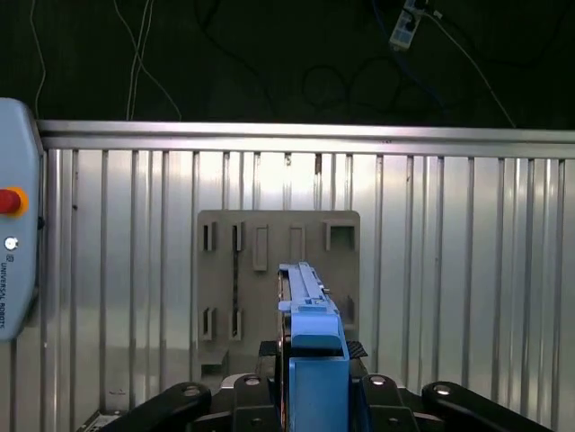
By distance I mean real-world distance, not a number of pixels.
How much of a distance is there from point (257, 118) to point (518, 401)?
1121 millimetres

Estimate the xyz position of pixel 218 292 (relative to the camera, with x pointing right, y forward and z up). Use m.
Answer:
(-0.085, 0.457, -0.092)

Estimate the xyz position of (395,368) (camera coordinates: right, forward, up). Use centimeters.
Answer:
(14.5, 46.6, -19.5)

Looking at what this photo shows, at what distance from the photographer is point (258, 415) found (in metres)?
0.093

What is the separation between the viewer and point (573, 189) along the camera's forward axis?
1.517 ft

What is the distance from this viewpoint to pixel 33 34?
132.4 centimetres

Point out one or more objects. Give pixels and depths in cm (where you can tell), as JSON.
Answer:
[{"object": "disk", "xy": [311, 306], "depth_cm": 14.5}, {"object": "red button", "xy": [10, 199]}]

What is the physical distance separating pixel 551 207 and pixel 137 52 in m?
1.377

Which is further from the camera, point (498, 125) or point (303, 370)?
point (498, 125)

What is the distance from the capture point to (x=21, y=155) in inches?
16.71

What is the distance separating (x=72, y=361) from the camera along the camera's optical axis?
470mm

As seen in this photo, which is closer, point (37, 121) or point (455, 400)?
point (455, 400)

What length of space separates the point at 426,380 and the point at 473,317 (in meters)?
0.103

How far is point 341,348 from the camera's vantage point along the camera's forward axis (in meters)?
0.128

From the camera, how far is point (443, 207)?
46.4cm

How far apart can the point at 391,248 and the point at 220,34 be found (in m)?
1.166

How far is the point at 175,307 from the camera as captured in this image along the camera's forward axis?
0.467 meters

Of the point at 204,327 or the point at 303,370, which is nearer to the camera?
the point at 303,370
